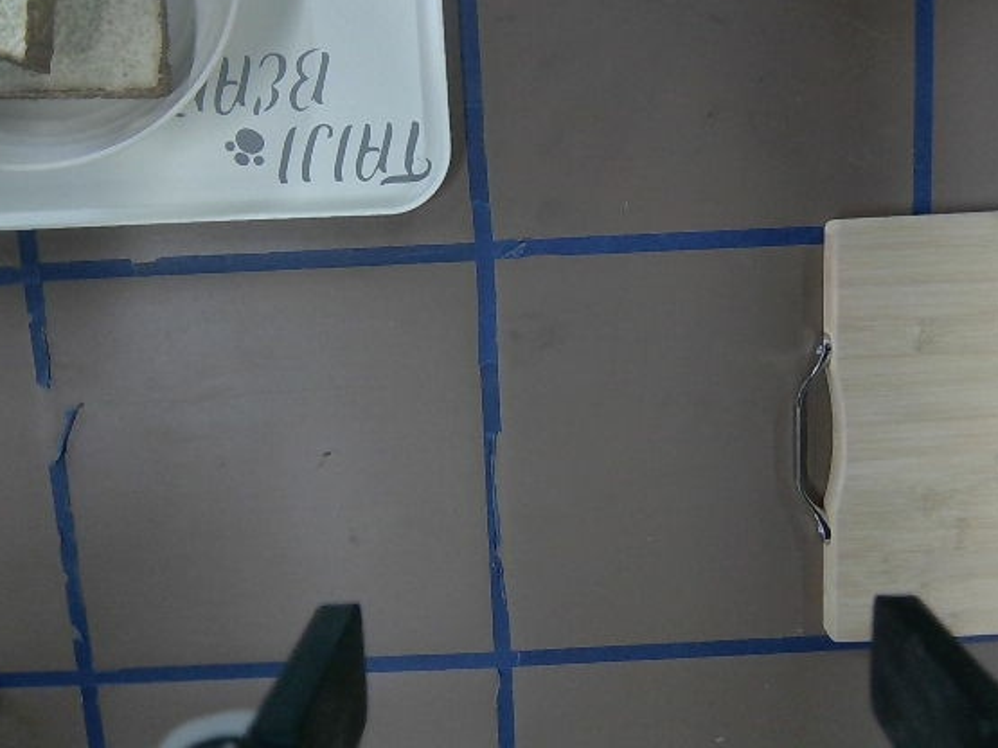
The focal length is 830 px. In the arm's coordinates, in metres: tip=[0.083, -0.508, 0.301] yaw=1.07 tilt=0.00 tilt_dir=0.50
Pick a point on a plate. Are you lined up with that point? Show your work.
Plate: pixel (17, 135)
Where the gripper would land: (572, 369)
Error right in the image ≈ -0.293 m
Error up in the image ≈ 0.131 m
Image right, in the arm's axes = (cos(yaw), sin(yaw)) = (cos(1.07), sin(1.07)) = (0.480, 0.877)
Image up, in the arm's axes = (-sin(yaw), cos(yaw)) = (-0.877, 0.480)
Move = error right * image right + error up * image up = -0.293 * (0.480, 0.877) + 0.131 * (-0.877, 0.480) = (-0.256, -0.194) m
New position = tip + move = (0.083, -0.508) + (-0.256, -0.194) = (-0.173, -0.702) m
Length of the move = sqrt((-0.256)^2 + (-0.194)^2) = 0.321 m
Lined up (within 0.02 m)? 0.321 >= 0.02, so no
